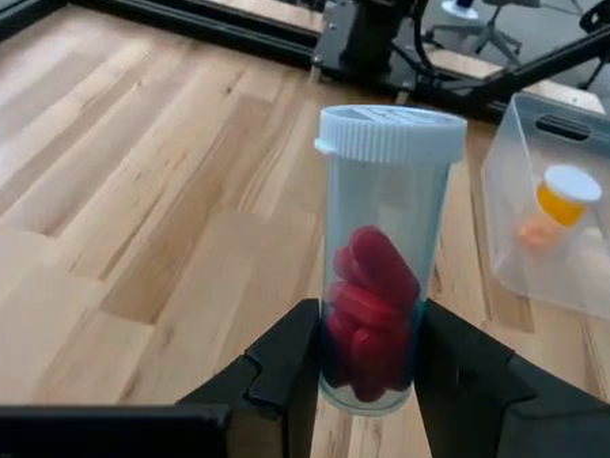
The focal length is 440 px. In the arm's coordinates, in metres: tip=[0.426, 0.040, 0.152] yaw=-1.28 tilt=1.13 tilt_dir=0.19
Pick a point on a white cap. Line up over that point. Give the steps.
White cap: at (378, 133)
Spot straight below the gripper: (369, 320)
Offset right in the picture ≈ -0.011 m, ignoring height (the point only appears right of the landing spot because of the viewpoint)
Offset up in the picture ≈ 0.004 m
Picture right, in the arm's axes = (cos(yaw), sin(yaw)) = (cos(-1.28), sin(-1.28)) = (0.287, -0.958)
Picture up, in the arm's axes = (-sin(yaw), cos(yaw)) = (0.958, 0.287)
Move = offset right · picture right + offset up · picture up = -0.011 · (0.287, -0.958) + 0.004 · (0.958, 0.287) = (0.001, 0.012) m
New position = tip + move = (0.426, 0.040) + (0.001, 0.012) = (0.427, 0.052) m
Distance to move = √(0.001² + 0.012²) = 0.012 m
Already lined up (within 0.02 m)? 0.012 < 0.02, so yes
